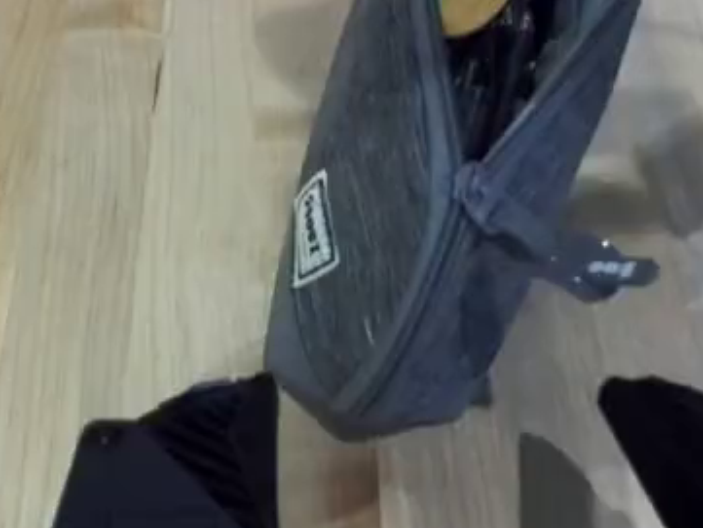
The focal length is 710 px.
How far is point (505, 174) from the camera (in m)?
0.196
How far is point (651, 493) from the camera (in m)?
0.180
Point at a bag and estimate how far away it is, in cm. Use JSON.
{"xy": [427, 234], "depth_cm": 19.2}
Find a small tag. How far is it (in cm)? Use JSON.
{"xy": [314, 226], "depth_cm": 23.9}
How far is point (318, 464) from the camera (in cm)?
24.9
